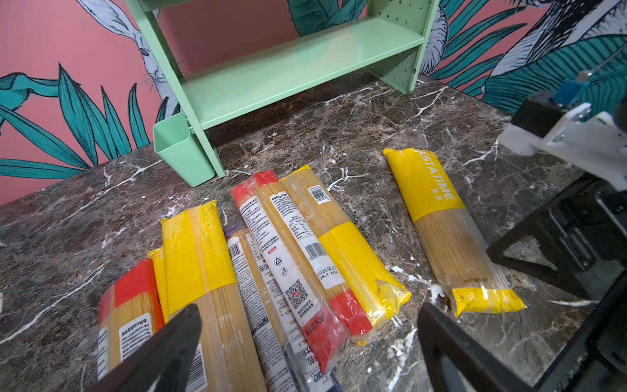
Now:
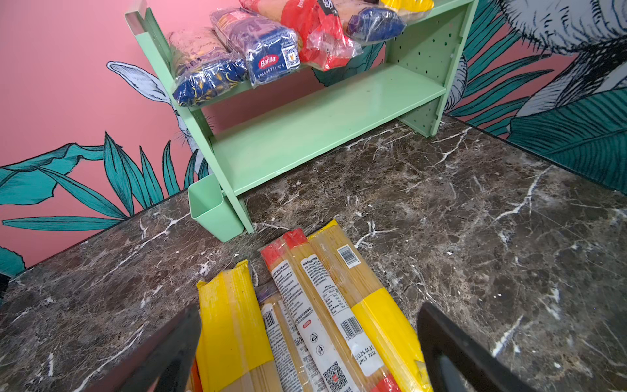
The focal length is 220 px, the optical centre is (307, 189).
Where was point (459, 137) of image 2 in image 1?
[436, 94]
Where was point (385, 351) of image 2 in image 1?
[348, 272]
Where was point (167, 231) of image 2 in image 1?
[133, 178]
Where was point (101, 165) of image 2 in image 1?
[56, 103]
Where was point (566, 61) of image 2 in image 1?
[538, 13]
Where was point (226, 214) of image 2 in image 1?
[195, 155]
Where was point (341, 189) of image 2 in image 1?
[317, 140]
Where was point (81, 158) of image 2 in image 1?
[32, 92]
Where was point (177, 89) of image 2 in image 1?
out of view
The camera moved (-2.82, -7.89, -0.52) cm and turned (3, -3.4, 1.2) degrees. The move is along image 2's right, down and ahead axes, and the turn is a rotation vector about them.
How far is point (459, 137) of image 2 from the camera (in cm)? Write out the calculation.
Same point in image 1: (436, 94)
Lens distortion: small, but non-square pixels can throw off triangulation
Depth ~ 55.1 cm
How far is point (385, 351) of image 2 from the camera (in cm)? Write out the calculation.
Same point in image 1: (348, 272)
Lens distortion: small, but non-square pixels can throw off triangulation
Depth ~ 28.0 cm
